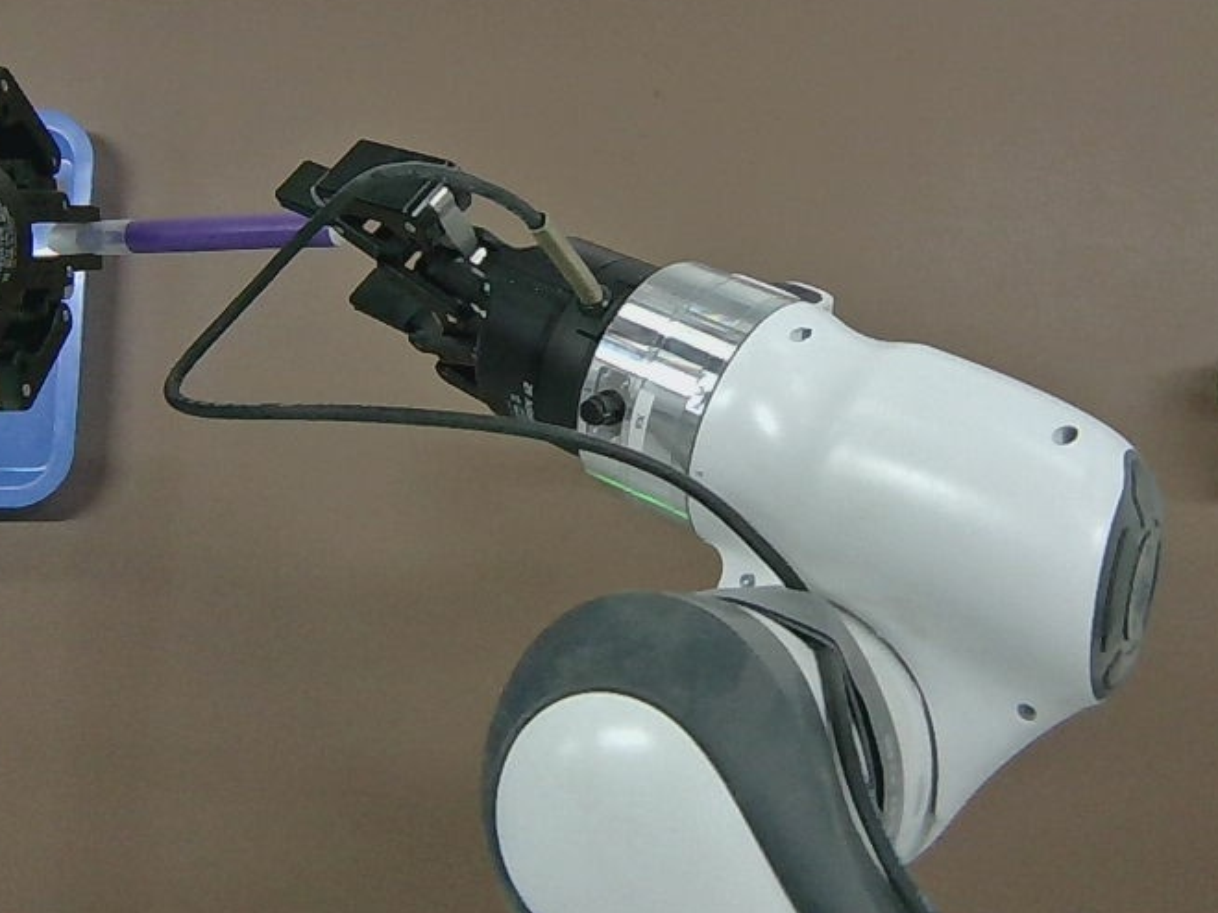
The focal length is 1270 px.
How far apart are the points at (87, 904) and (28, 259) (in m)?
0.56
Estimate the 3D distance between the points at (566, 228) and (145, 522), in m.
0.35
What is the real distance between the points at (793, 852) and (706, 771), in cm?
2.7
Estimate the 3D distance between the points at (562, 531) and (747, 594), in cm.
50.1
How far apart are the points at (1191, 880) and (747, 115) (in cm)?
59.4
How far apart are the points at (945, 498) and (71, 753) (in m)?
0.69
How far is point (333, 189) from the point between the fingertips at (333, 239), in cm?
8.5
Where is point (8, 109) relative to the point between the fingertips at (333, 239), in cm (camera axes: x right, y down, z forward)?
-10.9, -4.5, -6.5
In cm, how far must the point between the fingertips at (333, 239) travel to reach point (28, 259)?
13.6
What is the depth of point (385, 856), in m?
0.82
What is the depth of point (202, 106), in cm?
89.8
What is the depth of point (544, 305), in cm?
44.7
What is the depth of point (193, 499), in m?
0.86
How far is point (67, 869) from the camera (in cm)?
81.8
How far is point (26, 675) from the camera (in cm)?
83.4
